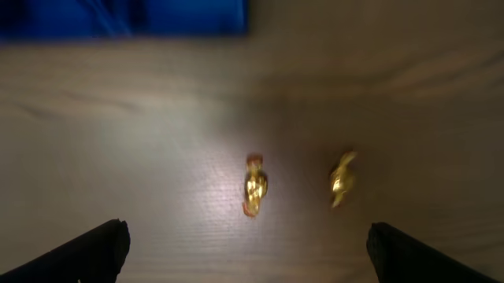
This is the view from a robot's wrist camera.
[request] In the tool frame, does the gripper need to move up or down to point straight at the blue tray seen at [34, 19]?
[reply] Up.
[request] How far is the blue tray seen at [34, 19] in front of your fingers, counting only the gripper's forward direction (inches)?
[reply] 6.9 inches.
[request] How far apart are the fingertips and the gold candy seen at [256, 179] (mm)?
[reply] 159 millimeters.
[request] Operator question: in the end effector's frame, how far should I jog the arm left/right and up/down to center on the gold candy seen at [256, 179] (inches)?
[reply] Right by 0.1 inches, then down by 3.1 inches.
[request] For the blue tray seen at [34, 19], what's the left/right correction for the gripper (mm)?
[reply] Left by 195 millimeters.
